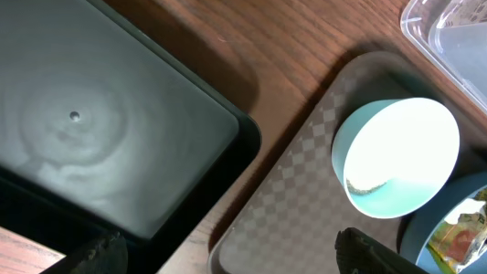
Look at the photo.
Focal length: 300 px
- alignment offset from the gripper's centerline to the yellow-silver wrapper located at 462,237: right by 0.26 meters, down by 0.17 meters
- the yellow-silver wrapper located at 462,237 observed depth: 0.32 meters
